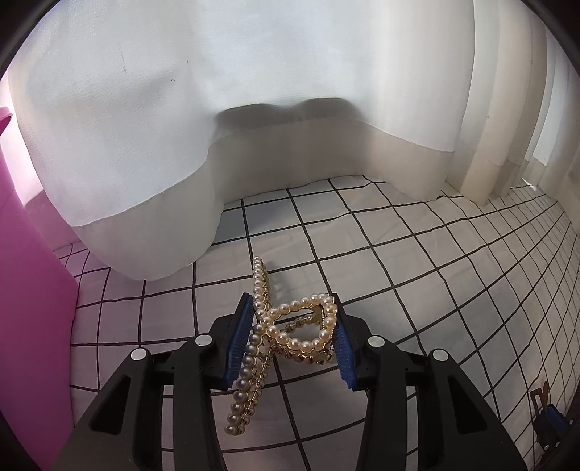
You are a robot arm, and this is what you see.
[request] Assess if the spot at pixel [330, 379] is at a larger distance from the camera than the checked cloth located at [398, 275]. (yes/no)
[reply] no
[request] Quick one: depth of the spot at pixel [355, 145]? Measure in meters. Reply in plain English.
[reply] The spot at pixel [355, 145] sits 0.210 meters from the camera.
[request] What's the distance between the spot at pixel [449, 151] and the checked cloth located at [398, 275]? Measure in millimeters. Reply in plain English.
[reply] In the real scene, the spot at pixel [449, 151] and the checked cloth located at [398, 275] are separated by 132 millimeters, point to point.
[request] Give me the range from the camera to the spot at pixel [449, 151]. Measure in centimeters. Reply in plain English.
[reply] The range from the camera to the spot at pixel [449, 151] is 15.9 centimeters.
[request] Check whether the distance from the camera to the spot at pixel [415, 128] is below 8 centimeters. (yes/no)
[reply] no
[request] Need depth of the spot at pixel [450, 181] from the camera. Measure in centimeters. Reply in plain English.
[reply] The estimated depth of the spot at pixel [450, 181] from the camera is 23.9 centimeters.
